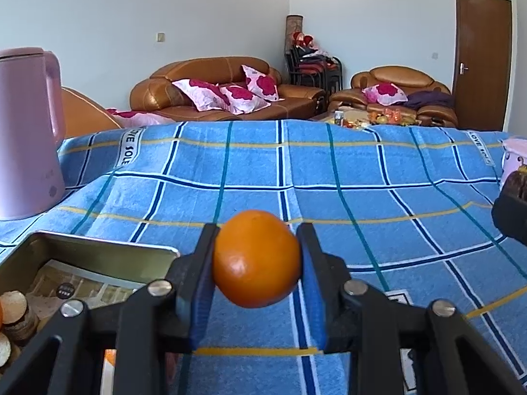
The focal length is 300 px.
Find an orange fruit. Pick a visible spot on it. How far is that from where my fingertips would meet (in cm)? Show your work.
Where the fingertips would meet: at (257, 234), depth ≈ 13.1 cm
Orange fruit: at (256, 255), depth ≈ 9.5 cm
Forward = object depth - fingertip depth = 9.5 - 13.1 = -3.6 cm
Right of the fingertips ≈ 0.0 cm
Down from the fingertips ≈ -0.2 cm
Straight-line distance = √(forward² + right² + down²) = √((-3.6)² + 0.0² + (-0.2)²) = 3.6 cm
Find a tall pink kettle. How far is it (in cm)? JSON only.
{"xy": [15, 89], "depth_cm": 25.7}
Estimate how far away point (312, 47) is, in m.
3.95
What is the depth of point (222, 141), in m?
0.44
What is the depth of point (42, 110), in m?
0.31
